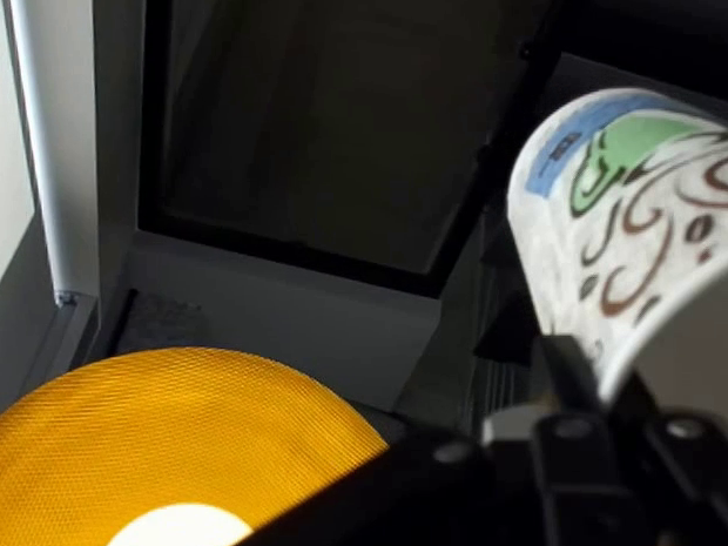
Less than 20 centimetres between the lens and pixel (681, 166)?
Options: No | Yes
Yes

